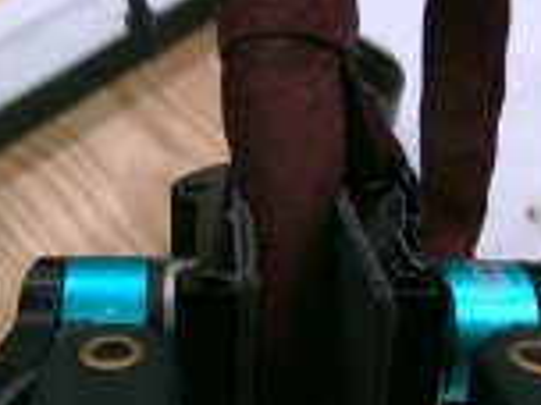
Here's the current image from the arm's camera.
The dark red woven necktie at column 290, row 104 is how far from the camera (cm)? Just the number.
8.0

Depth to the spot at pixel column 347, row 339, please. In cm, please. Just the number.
8.6

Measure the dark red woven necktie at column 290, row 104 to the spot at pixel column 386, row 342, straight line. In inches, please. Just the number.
1.0

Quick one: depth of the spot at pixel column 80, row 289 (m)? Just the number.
0.083

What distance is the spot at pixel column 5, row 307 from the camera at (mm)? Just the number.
255

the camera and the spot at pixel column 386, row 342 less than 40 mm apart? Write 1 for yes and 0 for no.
0

